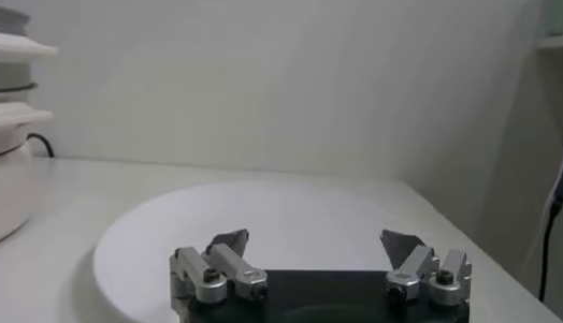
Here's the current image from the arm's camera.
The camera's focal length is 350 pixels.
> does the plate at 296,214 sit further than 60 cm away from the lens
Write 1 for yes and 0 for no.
0
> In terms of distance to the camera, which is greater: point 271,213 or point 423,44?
point 423,44
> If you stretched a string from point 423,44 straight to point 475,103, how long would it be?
approximately 15.7 cm
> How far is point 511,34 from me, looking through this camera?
approximately 61.9 cm
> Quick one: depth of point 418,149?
approximately 67.8 cm
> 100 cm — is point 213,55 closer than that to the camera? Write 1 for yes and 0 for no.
1
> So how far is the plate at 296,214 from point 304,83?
approximately 27.3 cm
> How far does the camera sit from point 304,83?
approximately 63.4 cm
